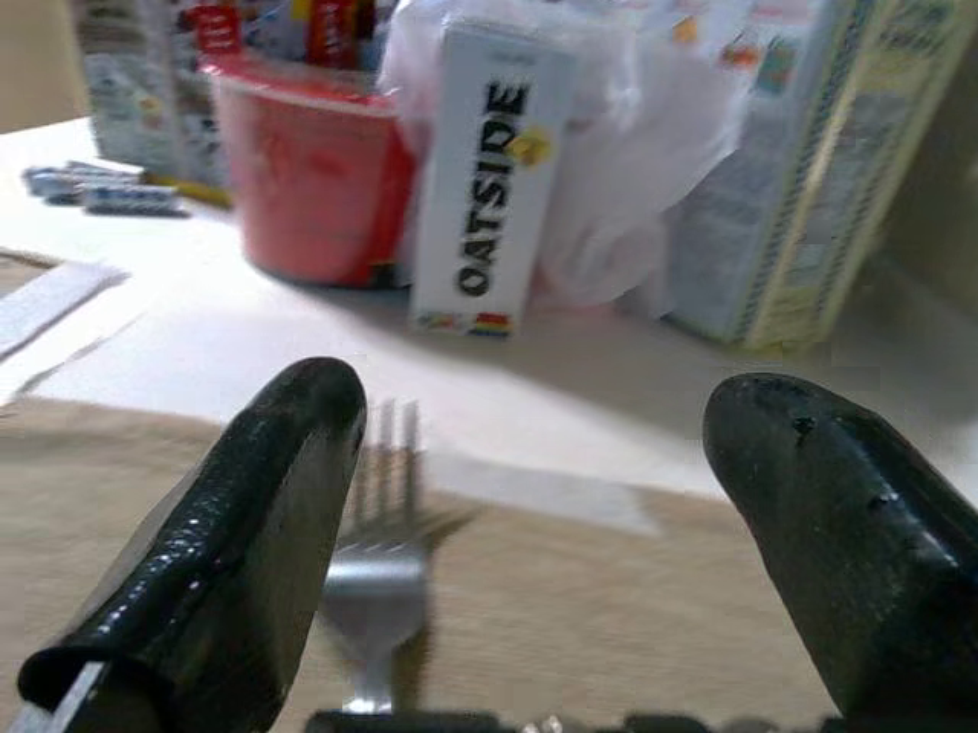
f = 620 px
### For my lab report, what is the width of the Oatside carton at (508,83)? In cm, please. A rough figure will do. Tell me briefly.
roughly 5 centimetres

### how long the Oatside carton at (508,83) in real life
In cm, please. A rough figure will do. Tell me briefly.
Best guess, 11 centimetres.

